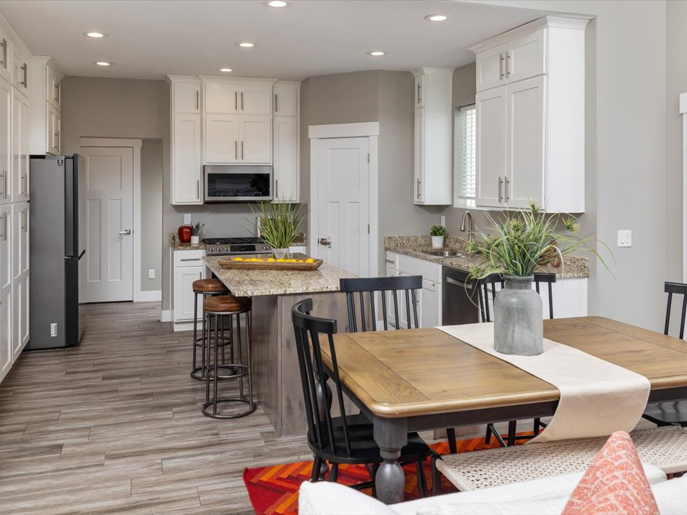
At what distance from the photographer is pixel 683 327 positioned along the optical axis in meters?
2.77

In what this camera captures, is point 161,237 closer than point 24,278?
No

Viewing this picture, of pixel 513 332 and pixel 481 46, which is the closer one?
pixel 513 332

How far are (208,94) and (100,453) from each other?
4091mm

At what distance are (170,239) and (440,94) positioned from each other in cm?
310

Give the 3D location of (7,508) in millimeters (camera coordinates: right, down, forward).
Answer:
(-1425, 1066, 2681)

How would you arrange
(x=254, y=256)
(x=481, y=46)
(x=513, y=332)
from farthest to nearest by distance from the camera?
(x=254, y=256) > (x=481, y=46) > (x=513, y=332)

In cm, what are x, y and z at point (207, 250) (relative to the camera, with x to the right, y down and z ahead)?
(-136, -7, 631)

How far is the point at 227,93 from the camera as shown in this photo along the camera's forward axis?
6.45 m

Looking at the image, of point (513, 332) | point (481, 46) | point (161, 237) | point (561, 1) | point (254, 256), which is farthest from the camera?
point (161, 237)

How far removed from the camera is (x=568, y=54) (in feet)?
13.8

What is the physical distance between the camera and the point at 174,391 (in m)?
4.40

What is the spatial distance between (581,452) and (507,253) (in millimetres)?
712

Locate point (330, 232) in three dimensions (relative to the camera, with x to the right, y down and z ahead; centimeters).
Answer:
(-13, -26, 642)

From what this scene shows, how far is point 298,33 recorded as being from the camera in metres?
4.68

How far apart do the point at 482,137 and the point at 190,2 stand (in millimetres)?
2380

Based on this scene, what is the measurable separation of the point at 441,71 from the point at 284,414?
12.4ft

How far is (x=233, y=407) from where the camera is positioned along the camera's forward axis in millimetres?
4058

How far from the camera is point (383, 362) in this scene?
2.25m

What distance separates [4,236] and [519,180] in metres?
3.55

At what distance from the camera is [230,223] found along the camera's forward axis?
7.02 meters

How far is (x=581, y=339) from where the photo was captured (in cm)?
260

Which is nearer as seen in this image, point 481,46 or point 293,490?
point 293,490
